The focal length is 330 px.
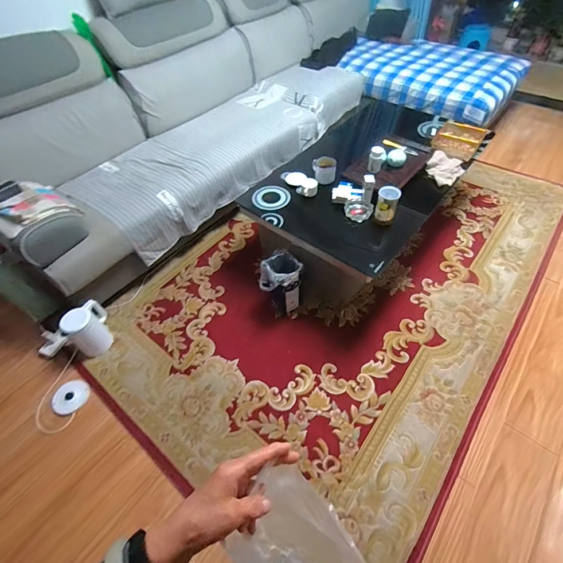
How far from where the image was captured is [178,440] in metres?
1.326

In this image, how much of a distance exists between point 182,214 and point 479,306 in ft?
5.221

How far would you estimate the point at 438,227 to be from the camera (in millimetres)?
1962

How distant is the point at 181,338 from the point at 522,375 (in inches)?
61.16

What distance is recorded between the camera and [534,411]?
1.332m

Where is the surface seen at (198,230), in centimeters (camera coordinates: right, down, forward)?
(-49.2, -30.5, 194.2)

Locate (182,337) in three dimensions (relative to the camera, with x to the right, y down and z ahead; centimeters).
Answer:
(-48.5, 27.4, 160.5)

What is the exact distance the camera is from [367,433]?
131.2 cm

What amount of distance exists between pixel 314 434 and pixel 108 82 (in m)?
2.107

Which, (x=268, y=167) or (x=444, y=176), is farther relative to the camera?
(x=268, y=167)

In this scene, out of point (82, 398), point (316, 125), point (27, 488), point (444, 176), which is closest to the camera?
point (27, 488)

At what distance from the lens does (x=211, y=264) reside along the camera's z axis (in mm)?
1884

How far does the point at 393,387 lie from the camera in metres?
1.416

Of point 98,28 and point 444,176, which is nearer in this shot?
point 444,176

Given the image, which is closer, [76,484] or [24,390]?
[76,484]

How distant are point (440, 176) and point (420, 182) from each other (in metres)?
0.128

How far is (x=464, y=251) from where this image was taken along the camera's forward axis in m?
1.858

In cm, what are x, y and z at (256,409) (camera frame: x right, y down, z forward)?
(-10.5, 54.2, 138.2)

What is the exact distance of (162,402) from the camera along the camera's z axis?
4.663 feet

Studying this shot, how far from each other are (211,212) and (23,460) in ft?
4.576

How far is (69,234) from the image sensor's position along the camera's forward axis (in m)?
1.397

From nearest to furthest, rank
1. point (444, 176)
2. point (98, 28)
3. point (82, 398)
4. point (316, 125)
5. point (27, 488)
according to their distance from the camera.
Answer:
point (27, 488) < point (82, 398) < point (444, 176) < point (98, 28) < point (316, 125)

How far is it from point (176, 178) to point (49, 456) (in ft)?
4.460
